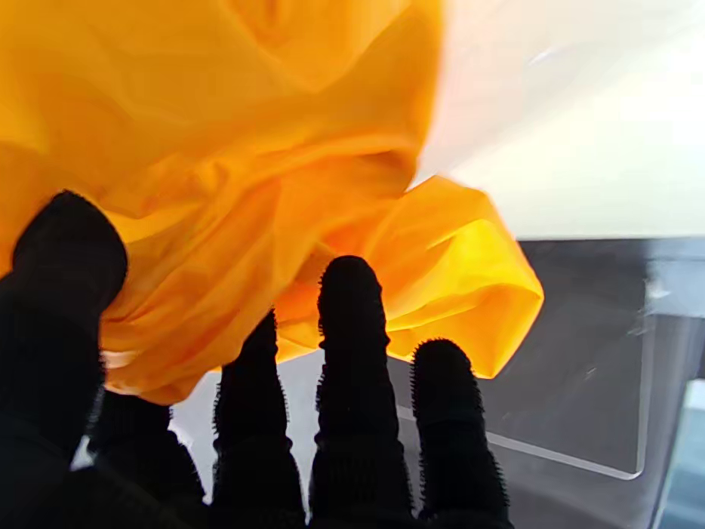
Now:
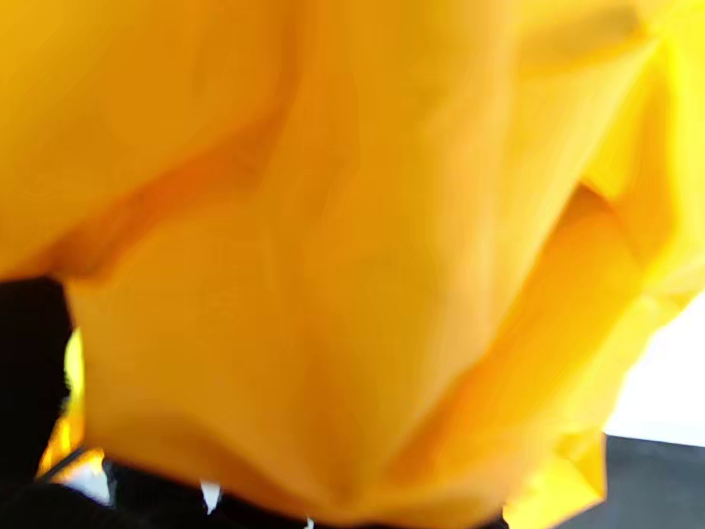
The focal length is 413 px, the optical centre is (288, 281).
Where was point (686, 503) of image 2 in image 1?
[574, 281]
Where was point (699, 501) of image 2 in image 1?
[583, 278]
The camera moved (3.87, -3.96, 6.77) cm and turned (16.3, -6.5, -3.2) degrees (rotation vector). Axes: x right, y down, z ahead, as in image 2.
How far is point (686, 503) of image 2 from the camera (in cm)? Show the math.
Match in image 1: (574, 281)
Lens distortion: too large to triangulate
Depth ≈ 32.9 cm
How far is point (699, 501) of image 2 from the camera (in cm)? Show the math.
Match in image 1: (583, 278)
Lens distortion: too large to triangulate
Depth ≈ 32.5 cm
